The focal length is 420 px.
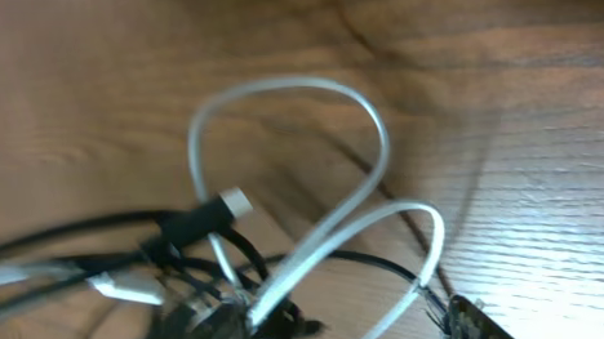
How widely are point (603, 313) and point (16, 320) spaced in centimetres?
91.7

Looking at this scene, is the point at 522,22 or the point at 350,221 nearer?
the point at 522,22

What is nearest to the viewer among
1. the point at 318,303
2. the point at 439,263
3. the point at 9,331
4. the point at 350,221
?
the point at 439,263

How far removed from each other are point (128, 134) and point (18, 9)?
20.5cm

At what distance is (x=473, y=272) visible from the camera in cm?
18.6

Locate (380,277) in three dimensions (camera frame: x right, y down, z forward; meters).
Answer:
(0.043, 0.059, 0.222)

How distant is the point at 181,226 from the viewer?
0.127m

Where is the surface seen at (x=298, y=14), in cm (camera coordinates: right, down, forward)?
(-0.1, -7.9, 21.9)

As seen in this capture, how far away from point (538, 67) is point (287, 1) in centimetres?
12.8

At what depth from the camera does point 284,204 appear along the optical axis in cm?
25.8

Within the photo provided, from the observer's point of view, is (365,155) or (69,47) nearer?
(365,155)

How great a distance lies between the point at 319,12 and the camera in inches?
8.32

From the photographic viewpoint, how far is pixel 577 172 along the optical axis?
0.150 m

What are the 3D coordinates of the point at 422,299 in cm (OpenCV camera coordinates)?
(6.2, 6.7, 20.7)

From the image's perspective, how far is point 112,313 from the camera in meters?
0.478

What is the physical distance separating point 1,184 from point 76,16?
1.261 feet

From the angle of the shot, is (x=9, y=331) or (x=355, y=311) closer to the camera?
(x=355, y=311)

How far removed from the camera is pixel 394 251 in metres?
0.213

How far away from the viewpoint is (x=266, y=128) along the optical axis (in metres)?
0.253

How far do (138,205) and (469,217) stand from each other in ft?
0.964

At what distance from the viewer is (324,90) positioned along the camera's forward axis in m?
0.219

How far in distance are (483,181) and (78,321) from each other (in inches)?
22.52

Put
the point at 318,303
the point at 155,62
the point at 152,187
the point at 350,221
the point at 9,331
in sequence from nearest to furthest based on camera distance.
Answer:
the point at 350,221, the point at 318,303, the point at 155,62, the point at 152,187, the point at 9,331
